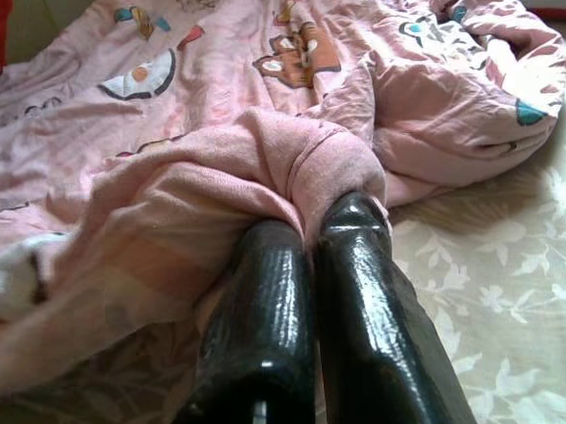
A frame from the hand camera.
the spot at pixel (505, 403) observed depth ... 12.0 in.
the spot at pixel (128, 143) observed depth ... 21.3 in.
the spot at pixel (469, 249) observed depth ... 16.1 in.
